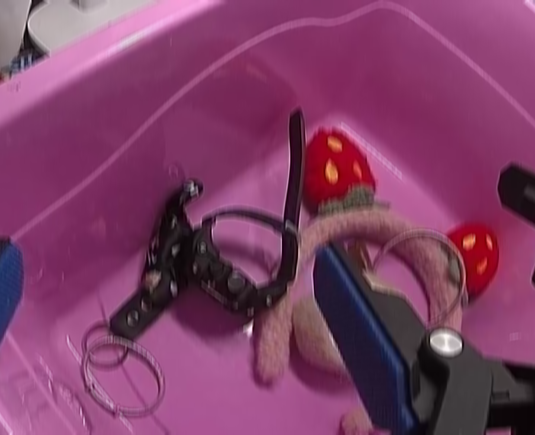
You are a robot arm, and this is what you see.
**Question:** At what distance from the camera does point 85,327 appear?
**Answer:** 26.9 centimeters

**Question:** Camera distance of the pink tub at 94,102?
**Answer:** 14.9 centimeters

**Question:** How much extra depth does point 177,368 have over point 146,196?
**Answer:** 3.8 centimeters

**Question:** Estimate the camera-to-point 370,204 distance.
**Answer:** 32.7 centimeters

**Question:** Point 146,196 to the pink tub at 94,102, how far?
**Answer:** 9.4 centimeters

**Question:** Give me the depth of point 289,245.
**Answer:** 29.3 centimeters

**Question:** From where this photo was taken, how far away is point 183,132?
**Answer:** 22.1 centimeters

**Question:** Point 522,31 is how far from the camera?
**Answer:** 26.2 centimeters

